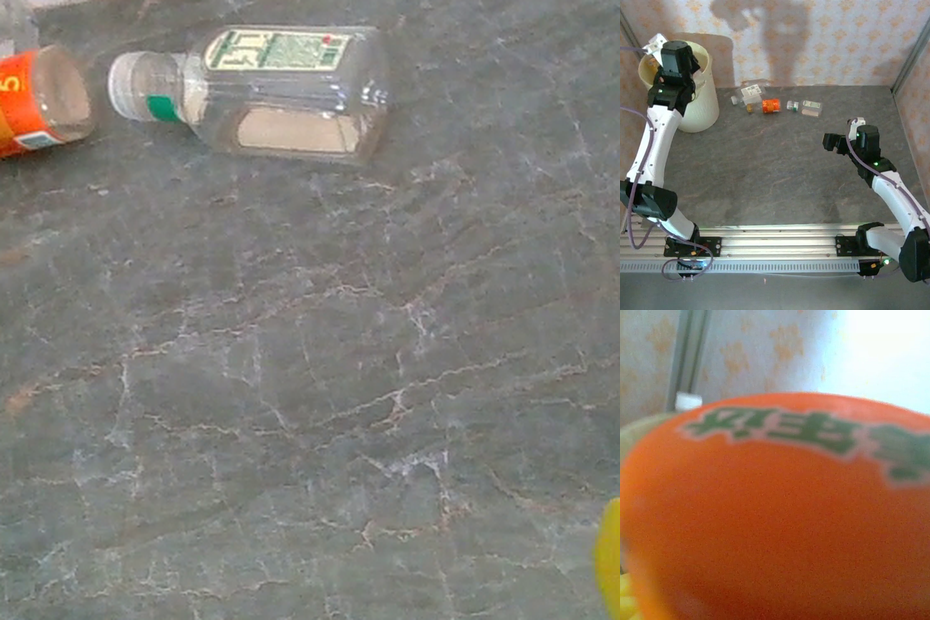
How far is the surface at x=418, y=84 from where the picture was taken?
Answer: 0.378 m
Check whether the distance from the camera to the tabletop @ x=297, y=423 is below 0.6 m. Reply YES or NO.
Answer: YES
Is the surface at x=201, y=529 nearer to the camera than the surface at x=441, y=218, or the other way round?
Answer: The surface at x=201, y=529
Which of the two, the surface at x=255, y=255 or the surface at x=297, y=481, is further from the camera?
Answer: The surface at x=255, y=255
